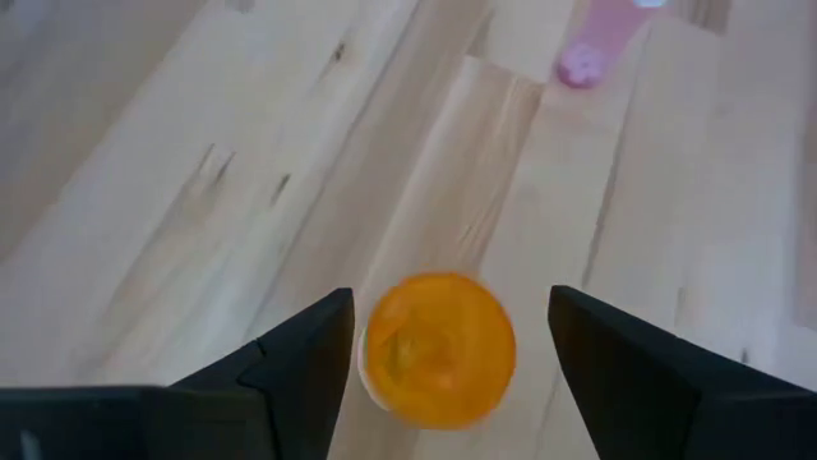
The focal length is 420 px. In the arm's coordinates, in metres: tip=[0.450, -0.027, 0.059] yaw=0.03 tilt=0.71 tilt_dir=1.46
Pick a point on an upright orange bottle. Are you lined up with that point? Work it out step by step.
Upright orange bottle: at (438, 348)
Spot straight below the gripper: (449, 307)
Error right in the picture ≈ -0.003 m
Error up in the picture ≈ -0.011 m
Picture right, in the arm's axes = (cos(yaw), sin(yaw)) = (cos(0.03), sin(0.03)) = (1.000, 0.030)
Picture up, in the arm's axes = (-sin(yaw), cos(yaw)) = (-0.030, 1.000)
Move = error right × picture right + error up × picture up = -0.003 × (1.000, 0.030) + (-0.011) × (-0.030, 1.000) = (-0.003, -0.011) m
Goal = tip + move = (0.450, -0.027) + (-0.003, -0.011) = (0.447, -0.038) m
Distance to move = √((-0.003)² + (-0.011)²) = 0.011 m
Lined up (within 0.02 m)? 0.011 < 0.02, so yes
